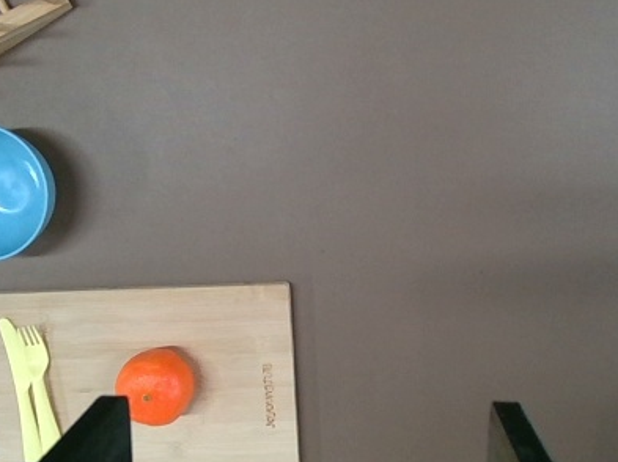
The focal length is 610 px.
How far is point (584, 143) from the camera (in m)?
0.622
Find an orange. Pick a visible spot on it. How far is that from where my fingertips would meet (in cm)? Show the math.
Where the fingertips would meet: pixel (311, 434), depth ≈ 16.4 cm
Orange: pixel (158, 382), depth ≈ 58.4 cm
Ahead = object depth - fingertip depth = 58.4 - 16.4 = 42.0 cm
Right of the fingertips ≈ -17.4 cm
Down from the fingertips ≈ 10.9 cm
Distance = √(ahead² + right² + down²) = √(42.0² + (-17.4)² + 10.9²) = 46.8 cm
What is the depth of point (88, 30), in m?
0.620
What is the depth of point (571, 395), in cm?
64.7
